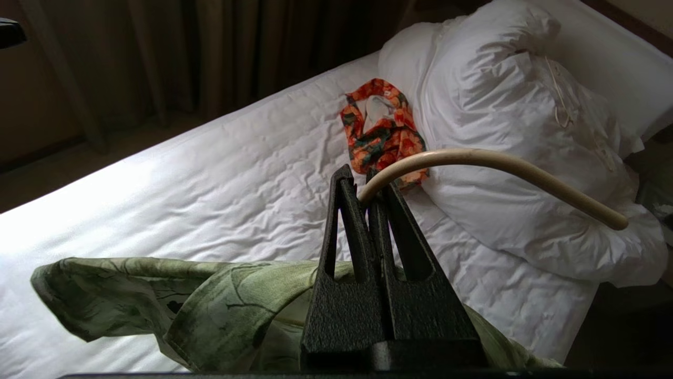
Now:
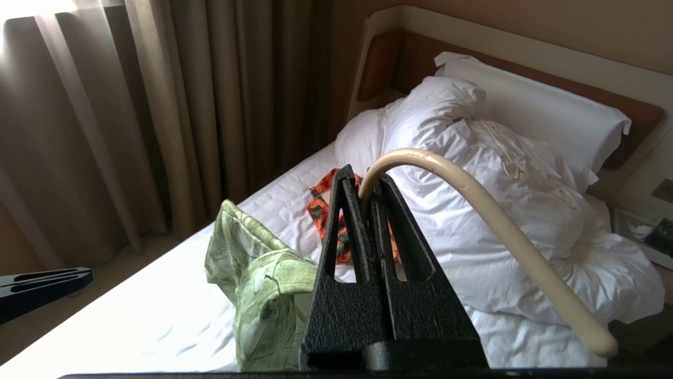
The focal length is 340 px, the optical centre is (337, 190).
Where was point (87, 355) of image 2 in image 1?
[121, 203]
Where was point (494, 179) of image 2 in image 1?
[541, 122]
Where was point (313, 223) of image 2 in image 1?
[344, 129]
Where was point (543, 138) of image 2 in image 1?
[603, 93]
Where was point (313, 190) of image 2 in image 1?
[349, 96]
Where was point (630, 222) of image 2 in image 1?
[656, 200]
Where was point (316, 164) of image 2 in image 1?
[355, 71]
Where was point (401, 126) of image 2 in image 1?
[458, 45]
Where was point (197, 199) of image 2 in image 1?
[227, 84]
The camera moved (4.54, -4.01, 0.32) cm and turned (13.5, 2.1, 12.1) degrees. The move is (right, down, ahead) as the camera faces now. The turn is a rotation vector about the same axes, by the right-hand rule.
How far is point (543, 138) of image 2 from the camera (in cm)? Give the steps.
In image 1: (603, 93)
Lens distortion: small
With the camera's turn undone = (603, 93) rotated by (-13.5, -2.1, -12.1) degrees = (554, 129)
Disparity in x = 554 - 543 = 11 px
Pixels from centre = 554 - 337 = 217 px
Depth = (focal length · move right - pixels from centre · move ahead) / disparity = (340 · 4.54 - 217 · 0.32) / 11 = (1543.6 - 69.44) / 11 = 1474.16 / 11 = 134.0 cm
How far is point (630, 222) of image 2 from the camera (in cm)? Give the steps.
In image 1: (656, 200)
Lens distortion: small
With the camera's turn undone = (656, 200) rotated by (-13.5, -2.1, -12.1) degrees = (640, 214)
Disparity in x = 640 - 630 = 10 px
Pixels from centre = 640 - 337 = 303 px
Depth = (focal length · move right - pixels from centre · move ahead) / disparity = (340 · 4.54 - 303 · 0.32) / 10 = (1543.6 - 96.96) / 10 = 1446.64 / 10 = 144.7 cm
